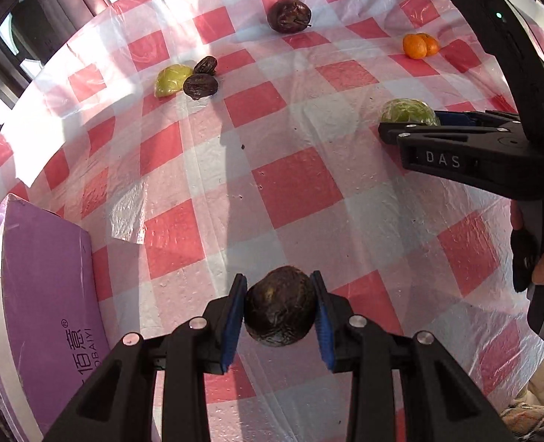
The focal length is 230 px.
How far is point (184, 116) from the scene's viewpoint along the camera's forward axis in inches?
9.11

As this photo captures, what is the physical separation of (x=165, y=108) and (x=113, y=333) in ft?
0.873

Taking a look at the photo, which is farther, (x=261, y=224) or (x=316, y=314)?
(x=261, y=224)

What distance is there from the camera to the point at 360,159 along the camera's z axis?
17.3 cm

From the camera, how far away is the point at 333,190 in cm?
16.8

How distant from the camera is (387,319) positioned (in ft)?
0.428

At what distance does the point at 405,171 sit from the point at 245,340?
0.180 metres

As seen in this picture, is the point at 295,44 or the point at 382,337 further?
the point at 295,44

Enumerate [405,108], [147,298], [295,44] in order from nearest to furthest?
[405,108] → [147,298] → [295,44]

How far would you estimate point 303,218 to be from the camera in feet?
0.540

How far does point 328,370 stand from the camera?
0.126m

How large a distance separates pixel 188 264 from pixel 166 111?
20.0 cm

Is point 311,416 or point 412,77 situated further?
point 412,77

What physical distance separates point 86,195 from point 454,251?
405 mm

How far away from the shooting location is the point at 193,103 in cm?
23.7

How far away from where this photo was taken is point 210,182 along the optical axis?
0.625ft

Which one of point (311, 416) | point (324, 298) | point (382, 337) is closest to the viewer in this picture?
point (382, 337)

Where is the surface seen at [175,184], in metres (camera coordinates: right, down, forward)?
(-0.090, -0.034, 0.198)

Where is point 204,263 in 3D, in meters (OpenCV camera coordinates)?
(-0.051, 0.032, 0.167)

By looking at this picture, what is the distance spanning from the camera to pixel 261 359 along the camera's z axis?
0.449ft

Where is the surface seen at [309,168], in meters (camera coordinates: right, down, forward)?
(0.029, -0.042, 0.177)

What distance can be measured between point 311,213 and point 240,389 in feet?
0.464

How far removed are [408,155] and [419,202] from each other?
0.066 meters
